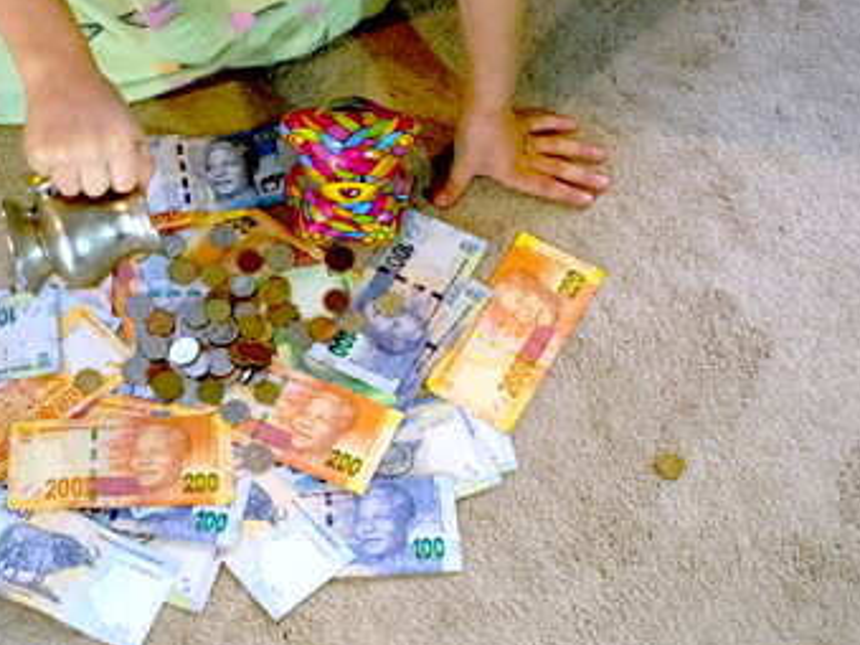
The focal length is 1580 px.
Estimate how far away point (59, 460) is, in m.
1.090
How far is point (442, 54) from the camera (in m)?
1.204
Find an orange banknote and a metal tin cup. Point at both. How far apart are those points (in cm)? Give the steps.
Orange banknote: pixel (120, 463), depth: about 109.1 cm
Metal tin cup: pixel (74, 234), depth: about 97.0 cm
Gap across the image: about 15.1 cm
Depth gap = 109.1 - 97.0 = 12.1 cm
Total distance = sqrt(gap across the image^2 + depth gap^2) = sqrt(15.1^2 + 12.1^2) = 19.3 cm
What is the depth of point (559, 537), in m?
1.098
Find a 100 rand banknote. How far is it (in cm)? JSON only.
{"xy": [64, 570], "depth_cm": 107.3}
